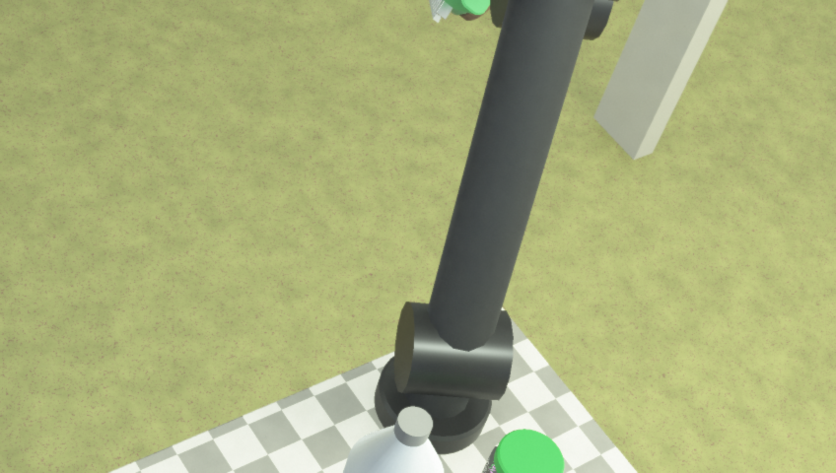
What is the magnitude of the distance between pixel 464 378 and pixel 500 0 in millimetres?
398

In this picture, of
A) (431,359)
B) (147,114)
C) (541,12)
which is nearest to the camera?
(541,12)

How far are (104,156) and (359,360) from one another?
2.385ft

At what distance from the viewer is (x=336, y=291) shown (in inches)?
110.24

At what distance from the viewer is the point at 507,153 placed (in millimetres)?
1273

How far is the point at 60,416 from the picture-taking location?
2458 millimetres

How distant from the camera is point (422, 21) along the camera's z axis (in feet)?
11.352

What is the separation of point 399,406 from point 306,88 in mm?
1809

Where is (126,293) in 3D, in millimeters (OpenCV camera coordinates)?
(-576, 112, 2676)

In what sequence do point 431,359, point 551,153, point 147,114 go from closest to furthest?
point 431,359 < point 147,114 < point 551,153

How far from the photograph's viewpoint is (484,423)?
1.498 m

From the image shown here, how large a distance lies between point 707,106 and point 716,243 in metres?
0.489

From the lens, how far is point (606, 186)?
3200 millimetres

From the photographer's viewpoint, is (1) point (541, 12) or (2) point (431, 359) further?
(2) point (431, 359)

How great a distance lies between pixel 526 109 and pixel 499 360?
0.299 m

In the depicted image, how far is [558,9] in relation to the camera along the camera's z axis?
46.87 inches

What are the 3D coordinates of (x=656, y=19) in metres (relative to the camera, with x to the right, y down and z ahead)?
(0.541, -0.494, 3.073)

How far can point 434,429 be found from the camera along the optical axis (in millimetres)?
1473

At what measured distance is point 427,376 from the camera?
4.621 ft

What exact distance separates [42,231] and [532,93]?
1730 mm

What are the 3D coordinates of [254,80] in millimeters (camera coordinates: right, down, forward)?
(-382, -366, 3171)

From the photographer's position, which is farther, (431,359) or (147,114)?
(147,114)
